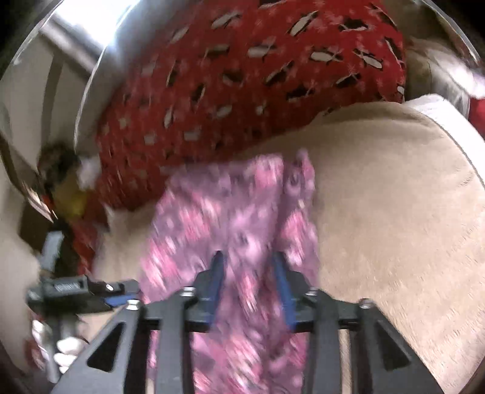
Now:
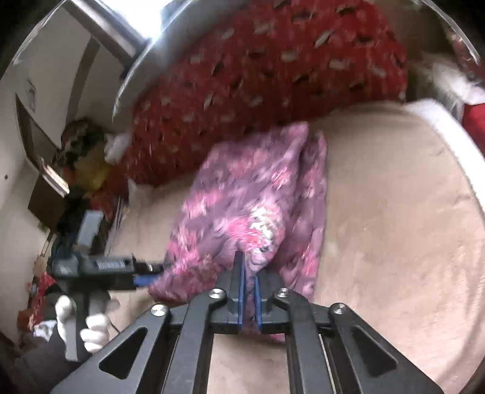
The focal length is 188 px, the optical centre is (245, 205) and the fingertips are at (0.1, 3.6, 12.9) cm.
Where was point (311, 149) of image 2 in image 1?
[295, 176]
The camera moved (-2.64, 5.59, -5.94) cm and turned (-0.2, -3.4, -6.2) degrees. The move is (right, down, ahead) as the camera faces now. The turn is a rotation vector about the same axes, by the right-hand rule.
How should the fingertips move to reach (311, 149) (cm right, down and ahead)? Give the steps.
Match in image 1: (295, 176)
Lens distortion: too large to triangulate
Depth by eye ≈ 23.6 cm
Right of the camera ≈ 9.1 cm
Down from the camera ≈ -7.6 cm
From the fingertips = (right, down, depth) - fingertips = (9.1, -7.6, 23.6) - (0.1, 3.6, 12.9) = (9.0, -11.2, 10.7) cm
Between the fingers? no
